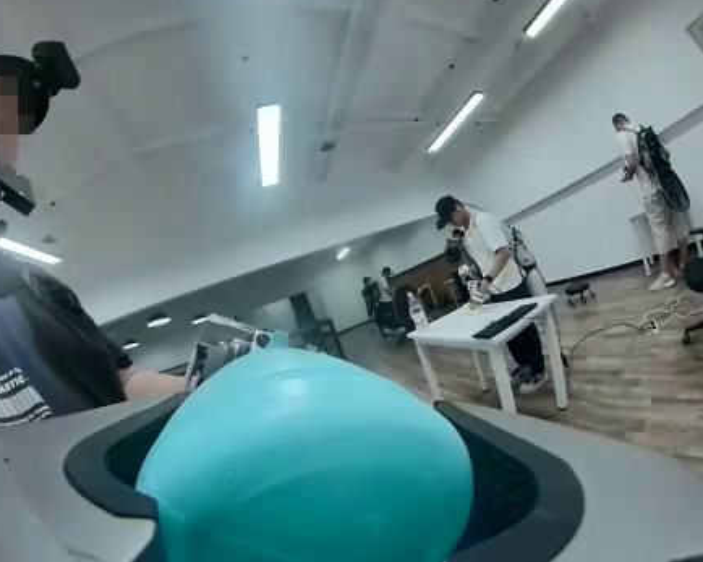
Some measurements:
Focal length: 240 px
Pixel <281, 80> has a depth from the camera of 2.5 m.
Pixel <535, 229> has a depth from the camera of 4.6 m.
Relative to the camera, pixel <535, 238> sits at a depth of 4.6 m.
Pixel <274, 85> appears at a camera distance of 2.5 m.
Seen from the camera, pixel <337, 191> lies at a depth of 5.1 m.
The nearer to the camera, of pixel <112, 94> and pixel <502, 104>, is pixel <112, 94>.
